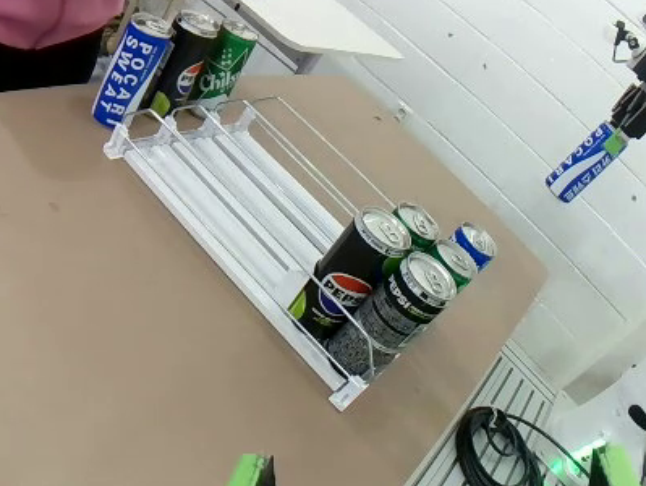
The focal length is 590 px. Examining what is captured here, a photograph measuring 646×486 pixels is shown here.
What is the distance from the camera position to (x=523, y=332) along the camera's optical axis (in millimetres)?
2104

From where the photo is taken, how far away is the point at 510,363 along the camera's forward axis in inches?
41.11

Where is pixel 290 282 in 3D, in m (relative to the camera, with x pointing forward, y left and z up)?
(0.610, 0.034, -0.041)

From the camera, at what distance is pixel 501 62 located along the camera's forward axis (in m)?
1.871

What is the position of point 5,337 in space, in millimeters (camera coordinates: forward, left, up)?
(397, 242, -68)

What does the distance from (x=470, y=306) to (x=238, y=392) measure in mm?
430

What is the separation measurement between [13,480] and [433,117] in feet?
6.369

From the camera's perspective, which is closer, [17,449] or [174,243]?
[17,449]

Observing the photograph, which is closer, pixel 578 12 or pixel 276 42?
pixel 276 42

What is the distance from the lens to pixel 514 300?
903 millimetres

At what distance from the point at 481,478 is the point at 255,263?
1.489 feet

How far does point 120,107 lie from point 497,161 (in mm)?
1586

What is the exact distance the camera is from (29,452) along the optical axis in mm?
347

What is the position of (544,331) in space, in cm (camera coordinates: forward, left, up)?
(204.3, -81.9, -32.0)

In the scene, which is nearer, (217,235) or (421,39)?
(217,235)

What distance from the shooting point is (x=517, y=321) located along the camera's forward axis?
0.858 m

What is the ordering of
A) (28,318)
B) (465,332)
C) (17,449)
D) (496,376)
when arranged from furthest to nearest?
(496,376)
(465,332)
(28,318)
(17,449)

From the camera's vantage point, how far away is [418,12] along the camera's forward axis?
1.982 m

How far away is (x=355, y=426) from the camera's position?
53.1 centimetres

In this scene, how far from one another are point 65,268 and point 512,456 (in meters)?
0.716

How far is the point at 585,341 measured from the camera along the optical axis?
195.3cm

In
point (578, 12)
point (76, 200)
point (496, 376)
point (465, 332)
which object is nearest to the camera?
point (76, 200)

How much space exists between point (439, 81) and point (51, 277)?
5.869 feet
